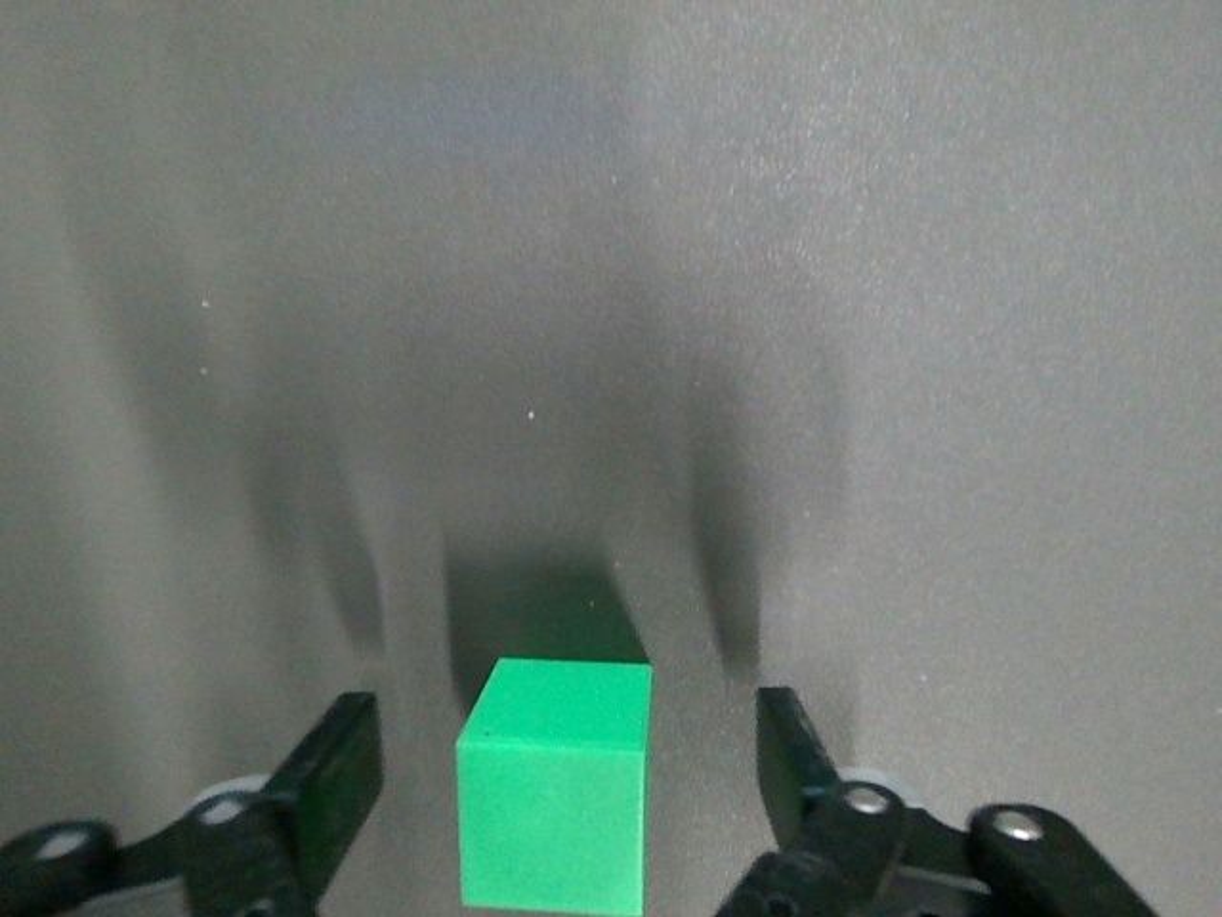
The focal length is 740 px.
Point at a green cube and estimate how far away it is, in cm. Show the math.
Pixel: (554, 744)
Edge pixels: (459, 784), (646, 790)
Size in the image = √((646 - 459)² + (790 - 784)²) = 187 px
Actual size ≈ 3.4 cm
Distance from the camera = focal length × actual size / size in the image = 740 × 3.4 / 187 = 13.5 cm
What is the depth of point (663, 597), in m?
0.159
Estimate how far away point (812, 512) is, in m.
0.153
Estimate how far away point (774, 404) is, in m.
0.149
